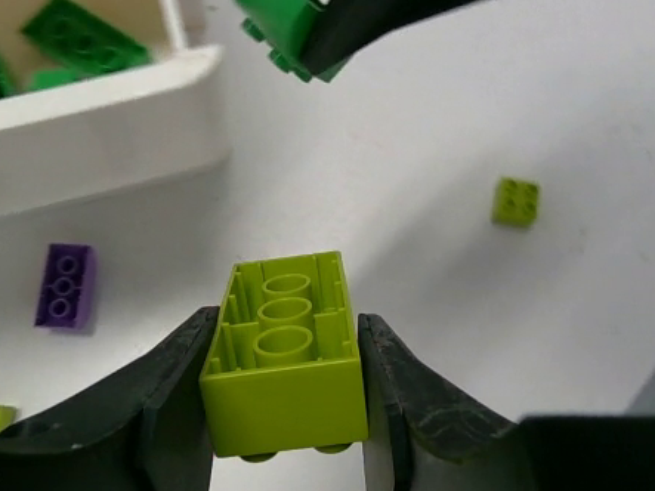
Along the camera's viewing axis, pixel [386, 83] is 513 millimeters out.
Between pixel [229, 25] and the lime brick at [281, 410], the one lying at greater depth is pixel [229, 25].
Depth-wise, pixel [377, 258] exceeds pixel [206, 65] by 217 millimeters.
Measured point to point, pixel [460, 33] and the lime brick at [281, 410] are 495 millimeters apart.
